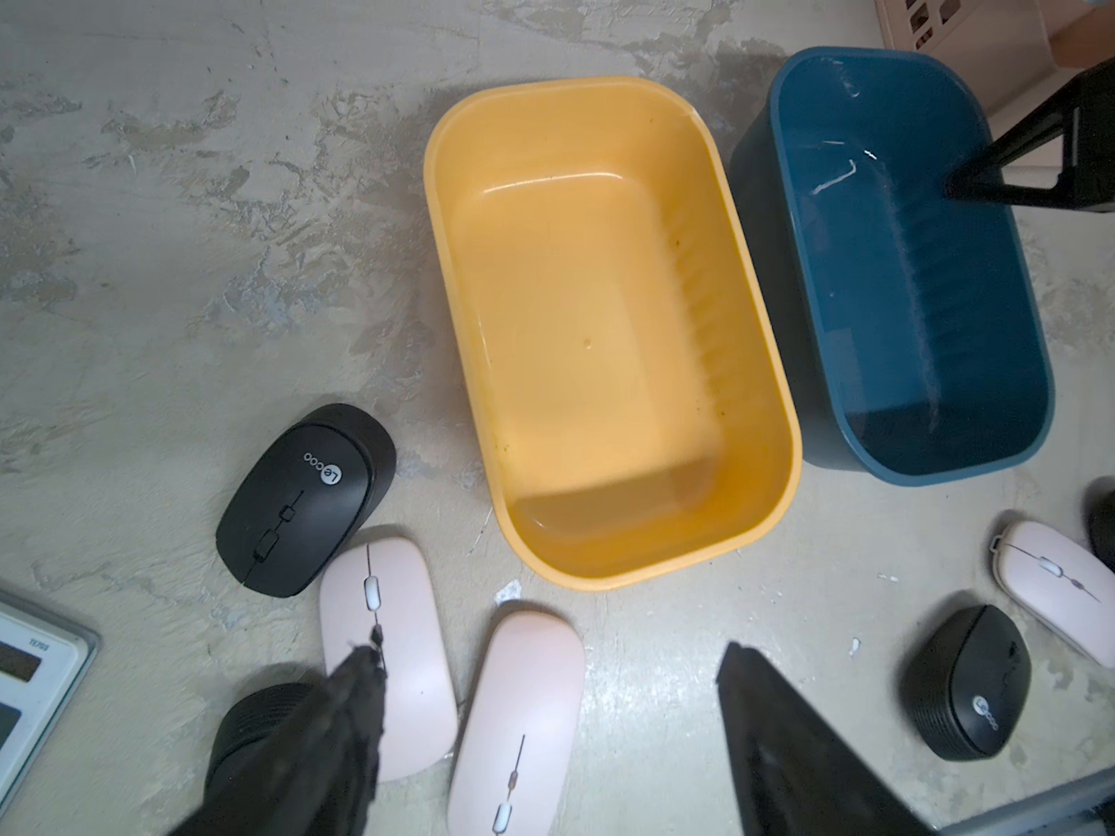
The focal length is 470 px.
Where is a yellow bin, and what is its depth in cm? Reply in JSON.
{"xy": [636, 419], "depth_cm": 29.4}
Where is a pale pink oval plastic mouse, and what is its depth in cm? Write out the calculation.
Position in the image: (516, 747)
Opposite edges: (467, 718), (572, 740)
Apparent size = sqrt((572 - 467)^2 + (740 - 718)^2) = 107 px
Actual size: about 5.9 cm
Depth = focal length * actual size / apparent size = 470 * 5.9 / 107 = 25.9 cm
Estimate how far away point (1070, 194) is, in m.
0.253
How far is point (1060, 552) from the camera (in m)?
0.326
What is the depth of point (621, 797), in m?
0.263
